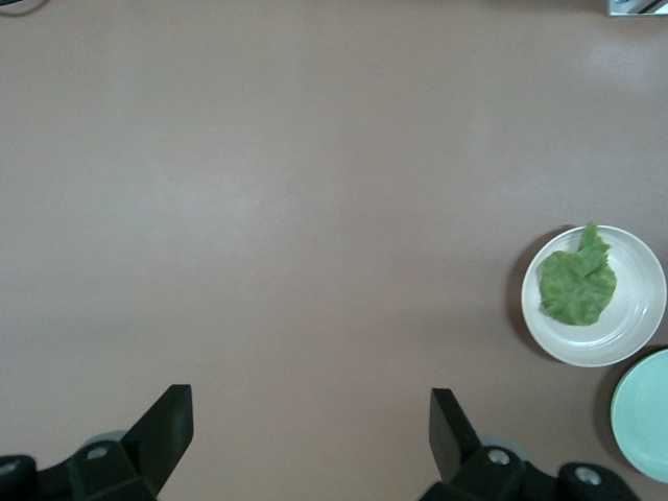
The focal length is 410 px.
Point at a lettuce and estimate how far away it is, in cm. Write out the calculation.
Pixel: (574, 285)
Edges: (545, 310), (608, 260)
Span in the image = sqrt((608 - 545)^2 + (310 - 260)^2) = 80 px
Real span ≈ 10.9 cm
Distance = focal length * real span / span in the image = 410 * 10.9 / 80 = 55.9 cm
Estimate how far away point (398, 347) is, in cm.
59.1
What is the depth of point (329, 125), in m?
0.576
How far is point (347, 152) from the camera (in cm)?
57.7
